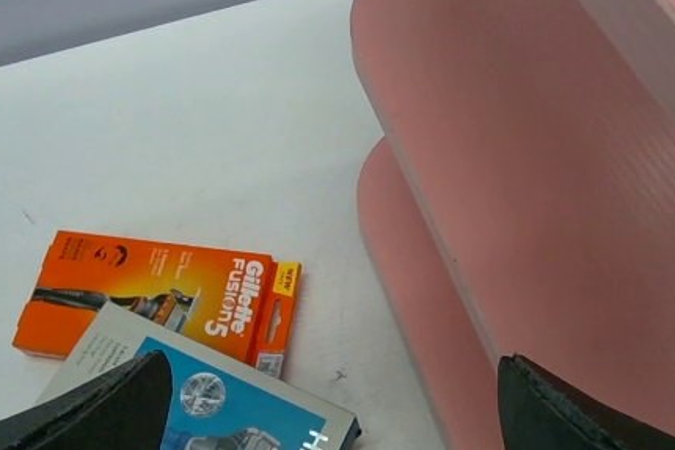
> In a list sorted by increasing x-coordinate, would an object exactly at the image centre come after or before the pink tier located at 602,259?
before
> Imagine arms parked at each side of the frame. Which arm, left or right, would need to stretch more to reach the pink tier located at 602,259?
left
